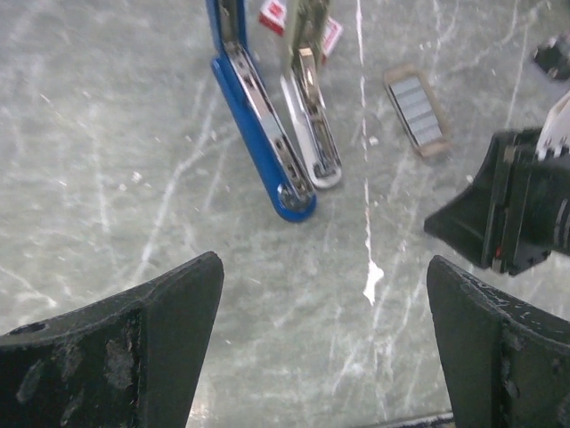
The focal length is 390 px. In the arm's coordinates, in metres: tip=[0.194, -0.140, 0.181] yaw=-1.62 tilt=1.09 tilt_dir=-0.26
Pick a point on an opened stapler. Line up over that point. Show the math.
Opened stapler: at (260, 135)
Where the gripper would land: (251, 269)
Offset right in the picture ≈ -0.001 m
Offset up in the picture ≈ 0.107 m
Picture right, in the arm's axes = (cos(yaw), sin(yaw)) = (cos(-1.62), sin(-1.62)) = (-0.049, -0.999)
Picture up, in the arm's axes = (-sin(yaw), cos(yaw)) = (0.999, -0.049)
Move = offset right · picture right + offset up · picture up = -0.001 · (-0.049, -0.999) + 0.107 · (0.999, -0.049) = (0.107, -0.004) m
Goal = tip + move = (0.194, -0.140) + (0.107, -0.004) = (0.301, -0.144) m
Length of the move = √(0.107² + (-0.004)²) = 0.107 m
Lined up before the move (within 0.02 m)? 0.107 ≥ 0.02, so no
